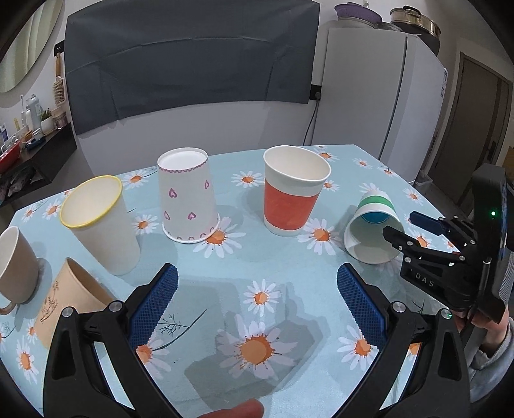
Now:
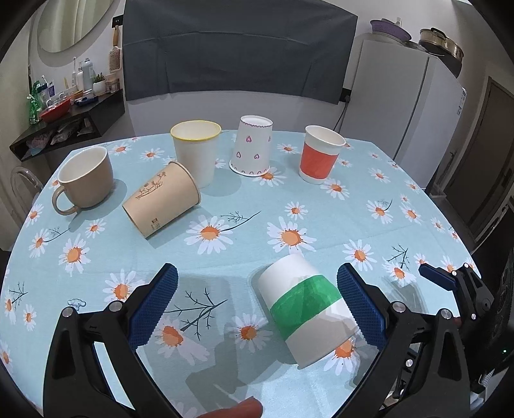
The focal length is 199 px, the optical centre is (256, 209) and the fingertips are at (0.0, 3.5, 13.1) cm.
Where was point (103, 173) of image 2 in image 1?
[20, 264]
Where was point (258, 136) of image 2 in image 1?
[187, 185]
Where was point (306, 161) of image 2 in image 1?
[271, 207]
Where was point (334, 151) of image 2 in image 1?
[311, 190]
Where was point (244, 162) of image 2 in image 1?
[176, 226]
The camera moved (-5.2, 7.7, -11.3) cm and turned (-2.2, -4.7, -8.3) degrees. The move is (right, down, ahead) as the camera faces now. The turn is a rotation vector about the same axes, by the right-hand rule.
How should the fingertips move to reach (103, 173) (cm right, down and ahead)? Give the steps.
In image 1: (20, 264)
Lens distortion: too large to triangulate
Depth by eye ≈ 22.7 cm
Right of the camera ≈ -22.8 cm
Down from the camera ≈ -5.4 cm
From the fingertips = (right, down, depth) − fingertips = (-22.8, -5.4, 22.7) − (0.0, 3.5, 13.1) = (-22.8, -8.9, 9.6) cm
Would closing now pinch that exact spot? no
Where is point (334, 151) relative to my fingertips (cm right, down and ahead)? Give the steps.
In image 1: (311, 190)
Lens distortion: too large to triangulate
Depth by eye ≈ 29.3 cm
Right of the camera ≈ 12.6 cm
Down from the camera ≈ -9.3 cm
From the fingertips = (right, down, depth) − fingertips = (12.6, -9.3, 29.3) − (0.0, 3.5, 13.1) = (12.6, -12.8, 16.2) cm
Would closing now pinch that exact spot? no
